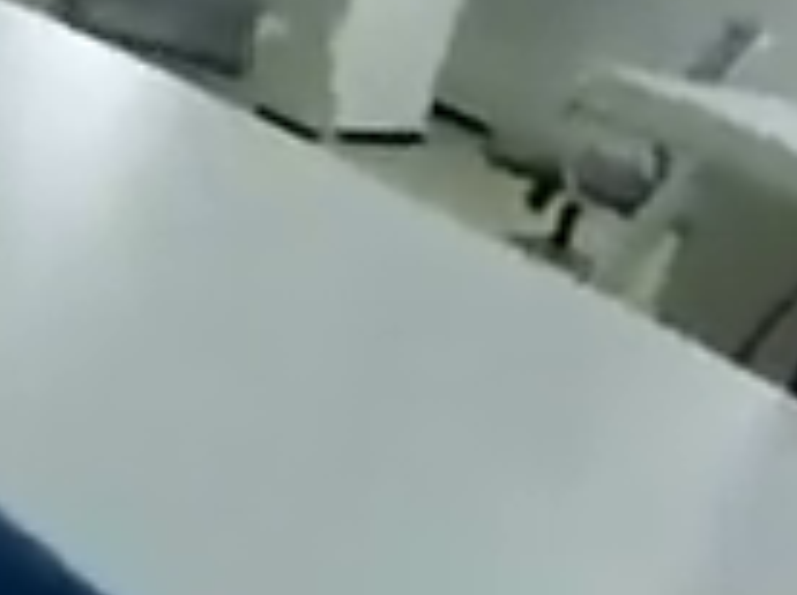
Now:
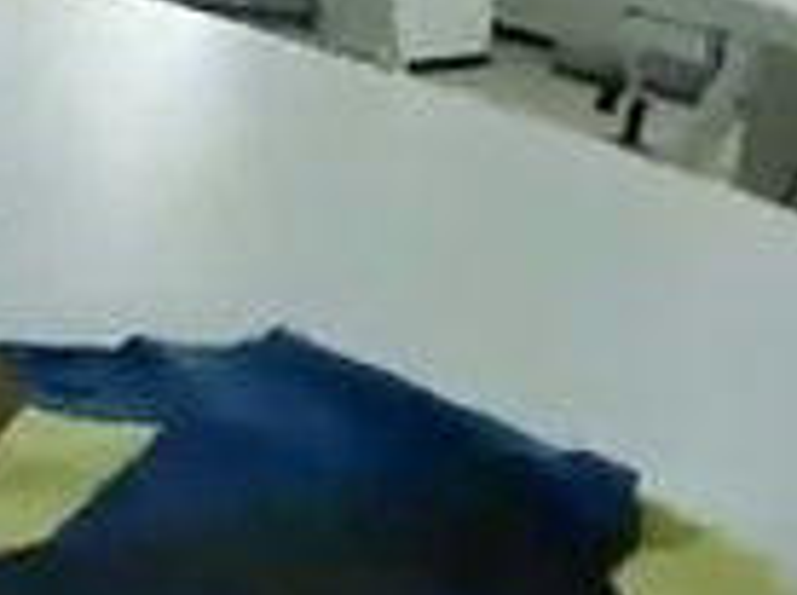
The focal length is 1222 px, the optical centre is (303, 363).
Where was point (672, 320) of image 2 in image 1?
[579, 525]
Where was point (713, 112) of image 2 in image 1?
[646, 225]
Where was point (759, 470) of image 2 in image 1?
out of view
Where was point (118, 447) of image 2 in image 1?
out of view
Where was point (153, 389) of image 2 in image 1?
out of view
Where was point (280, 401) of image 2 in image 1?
out of view
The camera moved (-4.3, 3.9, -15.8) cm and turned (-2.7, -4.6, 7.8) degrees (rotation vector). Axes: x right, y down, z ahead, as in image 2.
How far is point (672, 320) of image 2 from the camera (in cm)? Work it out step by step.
Match in image 1: (579, 525)
Lens distortion: too large to triangulate
Depth ~ 53.2 cm
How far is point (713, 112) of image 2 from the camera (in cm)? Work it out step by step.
Match in image 1: (646, 225)
Lens distortion: too large to triangulate
Depth ~ 251.8 cm
